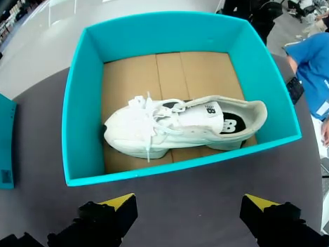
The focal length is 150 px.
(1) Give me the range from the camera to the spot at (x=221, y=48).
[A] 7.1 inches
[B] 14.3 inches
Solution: B
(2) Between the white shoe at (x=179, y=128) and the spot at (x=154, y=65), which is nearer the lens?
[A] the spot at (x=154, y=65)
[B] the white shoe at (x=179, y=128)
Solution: B
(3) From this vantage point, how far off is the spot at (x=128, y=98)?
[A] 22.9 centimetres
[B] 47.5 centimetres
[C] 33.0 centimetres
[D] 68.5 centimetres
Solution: C
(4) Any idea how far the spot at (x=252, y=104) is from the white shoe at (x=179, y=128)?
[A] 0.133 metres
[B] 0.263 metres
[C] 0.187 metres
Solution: A
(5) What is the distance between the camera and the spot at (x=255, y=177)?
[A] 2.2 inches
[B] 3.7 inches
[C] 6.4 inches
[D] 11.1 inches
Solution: D
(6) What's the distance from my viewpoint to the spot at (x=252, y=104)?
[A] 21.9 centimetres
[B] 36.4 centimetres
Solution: A
